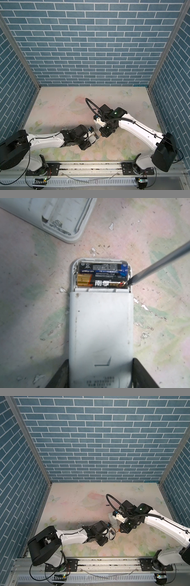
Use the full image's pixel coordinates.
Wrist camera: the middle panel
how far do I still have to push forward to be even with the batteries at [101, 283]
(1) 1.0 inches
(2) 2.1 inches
(1)
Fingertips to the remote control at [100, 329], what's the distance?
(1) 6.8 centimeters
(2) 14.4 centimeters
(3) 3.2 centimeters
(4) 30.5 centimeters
(3)
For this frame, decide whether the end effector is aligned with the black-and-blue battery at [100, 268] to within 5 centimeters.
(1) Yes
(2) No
(2)
